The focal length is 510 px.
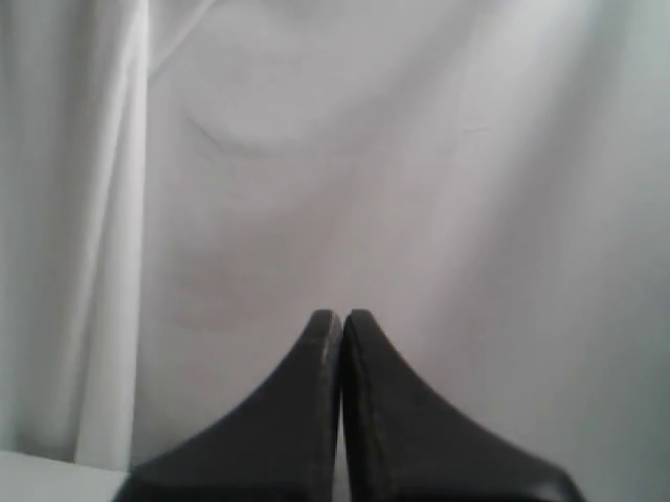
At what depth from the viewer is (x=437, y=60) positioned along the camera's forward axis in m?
0.704

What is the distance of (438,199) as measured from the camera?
70.3 cm

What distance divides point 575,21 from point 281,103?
403mm

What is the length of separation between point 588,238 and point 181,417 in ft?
2.116

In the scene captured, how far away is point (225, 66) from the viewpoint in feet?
2.494

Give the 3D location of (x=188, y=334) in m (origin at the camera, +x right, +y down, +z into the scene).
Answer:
(-0.221, 0.157, 0.790)

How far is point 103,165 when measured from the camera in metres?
0.770

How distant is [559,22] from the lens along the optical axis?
67.4 cm

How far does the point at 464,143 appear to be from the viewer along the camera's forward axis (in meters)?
0.696

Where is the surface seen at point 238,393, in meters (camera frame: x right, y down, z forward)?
(-0.144, 0.245, 0.779)

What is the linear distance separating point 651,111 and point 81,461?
3.082ft

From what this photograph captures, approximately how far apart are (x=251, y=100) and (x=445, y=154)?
0.289 meters

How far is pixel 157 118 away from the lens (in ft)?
2.566

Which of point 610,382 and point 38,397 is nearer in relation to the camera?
point 610,382

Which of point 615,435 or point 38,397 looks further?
point 38,397

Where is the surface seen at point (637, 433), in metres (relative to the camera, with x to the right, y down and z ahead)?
(0.380, 0.254, 0.652)

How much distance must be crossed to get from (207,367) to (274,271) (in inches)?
7.31

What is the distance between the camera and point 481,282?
691 mm

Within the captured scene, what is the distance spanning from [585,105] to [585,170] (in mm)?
85

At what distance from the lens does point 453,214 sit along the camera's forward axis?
2.294 feet
